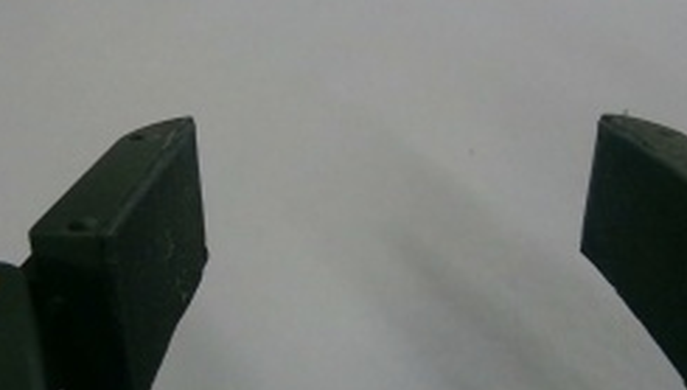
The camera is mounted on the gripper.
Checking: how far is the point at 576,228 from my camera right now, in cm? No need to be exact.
approximately 16cm

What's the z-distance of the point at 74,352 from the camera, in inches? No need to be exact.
approximately 3in

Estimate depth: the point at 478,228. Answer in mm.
approximately 165mm

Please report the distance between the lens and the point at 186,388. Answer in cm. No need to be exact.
approximately 16cm

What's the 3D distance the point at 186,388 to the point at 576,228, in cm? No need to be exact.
approximately 11cm

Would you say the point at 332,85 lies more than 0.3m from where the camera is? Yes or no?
no

